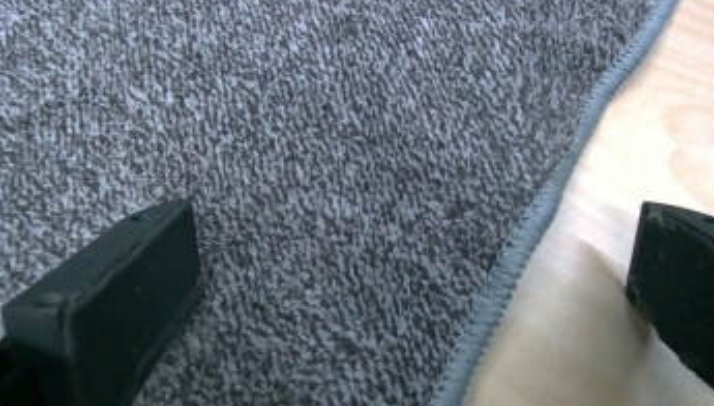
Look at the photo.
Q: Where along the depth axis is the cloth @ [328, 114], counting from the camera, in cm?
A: About 10.0 centimeters.
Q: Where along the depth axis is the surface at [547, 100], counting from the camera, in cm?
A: About 10.0 centimeters.
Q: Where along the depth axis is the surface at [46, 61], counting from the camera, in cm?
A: About 10.9 centimeters.
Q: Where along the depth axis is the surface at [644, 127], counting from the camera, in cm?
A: About 11.0 centimeters.
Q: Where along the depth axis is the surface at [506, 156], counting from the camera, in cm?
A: About 9.4 centimeters.
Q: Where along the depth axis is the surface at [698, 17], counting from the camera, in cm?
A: About 12.3 centimeters.
